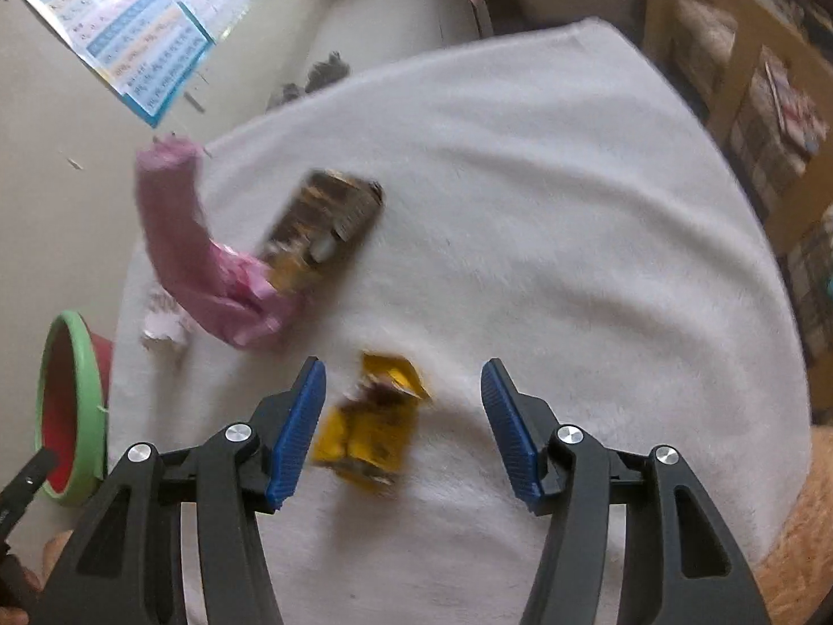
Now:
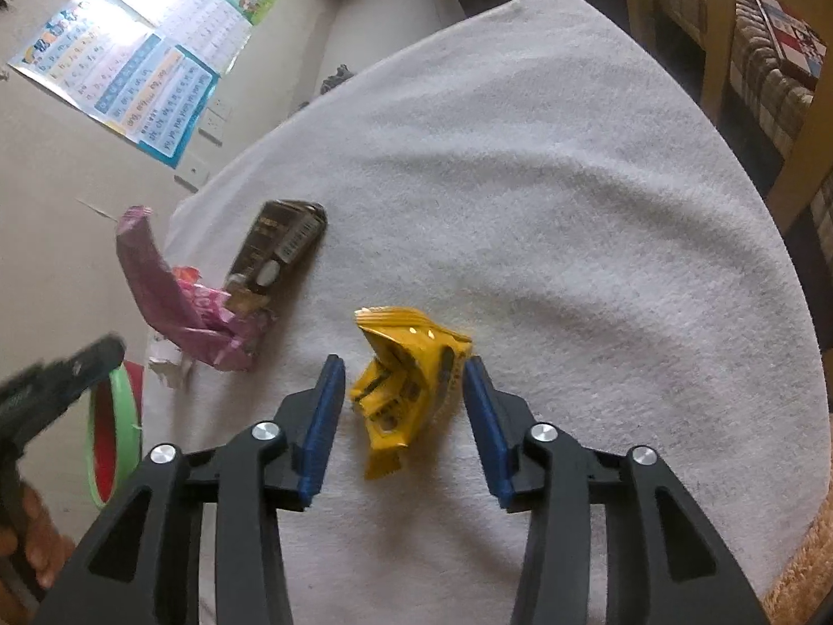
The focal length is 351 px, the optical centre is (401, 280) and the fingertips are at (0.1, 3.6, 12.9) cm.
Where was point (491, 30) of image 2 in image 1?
[549, 51]
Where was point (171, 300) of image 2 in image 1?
[195, 261]
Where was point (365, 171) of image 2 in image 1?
[429, 159]
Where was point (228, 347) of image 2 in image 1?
[258, 324]
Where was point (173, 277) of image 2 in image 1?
[206, 233]
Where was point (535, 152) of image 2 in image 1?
[601, 174]
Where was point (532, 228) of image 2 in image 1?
[600, 241]
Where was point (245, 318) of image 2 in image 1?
[285, 293]
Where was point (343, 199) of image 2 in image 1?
[405, 184]
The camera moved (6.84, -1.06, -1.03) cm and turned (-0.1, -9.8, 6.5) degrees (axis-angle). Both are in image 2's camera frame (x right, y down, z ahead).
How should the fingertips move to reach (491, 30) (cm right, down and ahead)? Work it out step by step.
In image 1: (549, 51)
Lens distortion: too large to triangulate
Depth by eye: about 21.3 cm
Right of the camera: about 7.0 cm
Down from the camera: about -19.3 cm
From the fingertips = (right, down, depth) - fingertips = (7.0, -19.3, 21.3) - (0.1, 3.6, 12.9) = (6.9, -22.9, 8.4) cm
Between the fingers? no
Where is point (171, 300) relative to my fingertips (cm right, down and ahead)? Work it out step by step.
In image 1: (195, 261)
Lens distortion: too large to triangulate
Depth by eye: about 18.6 cm
Right of the camera: about -14.5 cm
Down from the camera: about 1.3 cm
From the fingertips = (right, down, depth) - fingertips = (-14.5, 1.3, 18.6) - (0.1, 3.6, 12.9) = (-14.6, -2.3, 5.7) cm
Between the fingers? no
